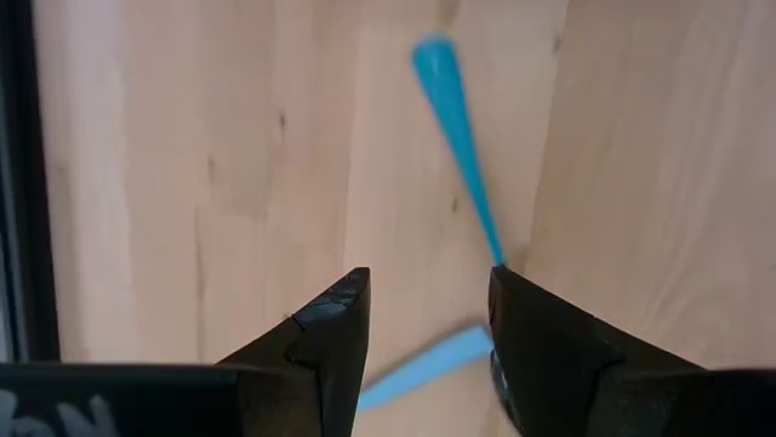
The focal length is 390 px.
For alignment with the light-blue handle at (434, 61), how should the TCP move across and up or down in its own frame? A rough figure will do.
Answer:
It's 1cm to the right and 6cm up in the gripper's frame.
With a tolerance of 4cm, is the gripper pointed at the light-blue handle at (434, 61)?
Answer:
nope
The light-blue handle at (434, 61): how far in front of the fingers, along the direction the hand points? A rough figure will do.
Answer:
About 11cm, forward only.
